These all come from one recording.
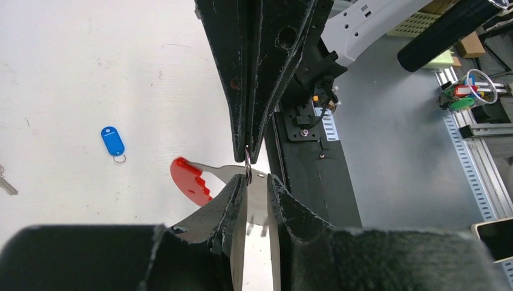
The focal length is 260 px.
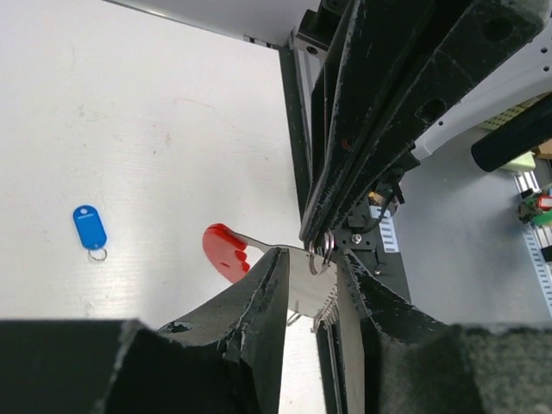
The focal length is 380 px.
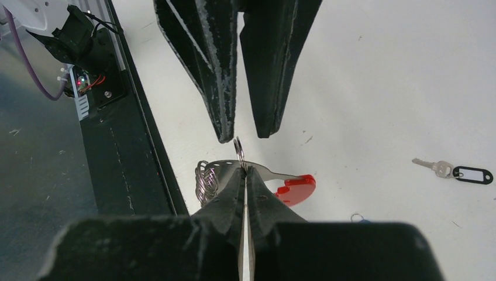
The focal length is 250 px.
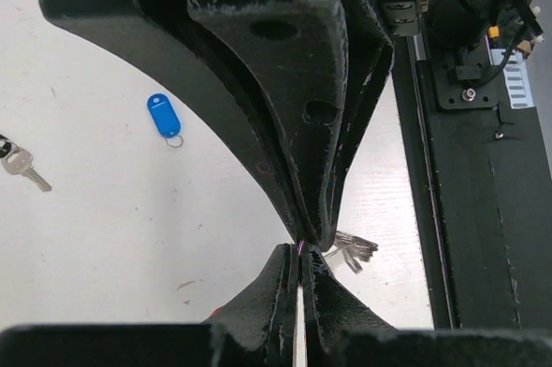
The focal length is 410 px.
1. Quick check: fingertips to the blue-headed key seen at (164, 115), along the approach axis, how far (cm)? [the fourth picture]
24.1 cm
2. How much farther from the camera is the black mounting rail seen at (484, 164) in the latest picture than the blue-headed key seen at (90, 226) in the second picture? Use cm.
6.3 cm
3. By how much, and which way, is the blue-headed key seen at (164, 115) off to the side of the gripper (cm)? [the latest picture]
13.9 cm to the left
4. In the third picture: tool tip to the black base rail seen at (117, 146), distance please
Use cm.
41.8 cm
